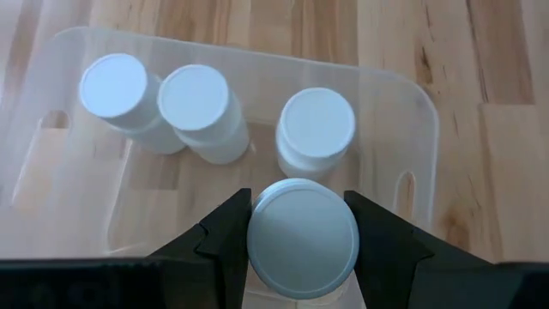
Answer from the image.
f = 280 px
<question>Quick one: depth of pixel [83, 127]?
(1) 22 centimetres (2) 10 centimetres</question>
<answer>1</answer>
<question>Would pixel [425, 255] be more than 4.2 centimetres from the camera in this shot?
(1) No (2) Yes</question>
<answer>2</answer>
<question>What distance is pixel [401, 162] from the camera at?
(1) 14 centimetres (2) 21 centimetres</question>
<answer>2</answer>
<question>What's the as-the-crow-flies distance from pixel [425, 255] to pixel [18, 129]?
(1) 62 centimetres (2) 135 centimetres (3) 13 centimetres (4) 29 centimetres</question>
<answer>4</answer>
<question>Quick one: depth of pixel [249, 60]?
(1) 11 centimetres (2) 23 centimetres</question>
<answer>2</answer>
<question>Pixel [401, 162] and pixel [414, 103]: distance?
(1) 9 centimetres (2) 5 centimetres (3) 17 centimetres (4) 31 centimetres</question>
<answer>2</answer>
